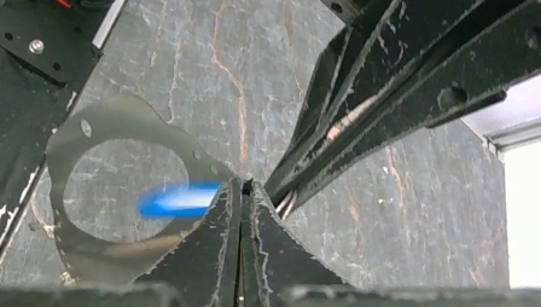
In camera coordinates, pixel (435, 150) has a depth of 77.6 centimetres.
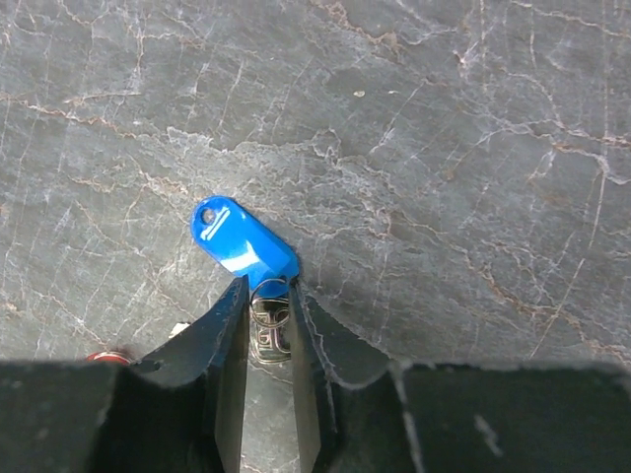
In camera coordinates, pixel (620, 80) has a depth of 15.3 centimetres.
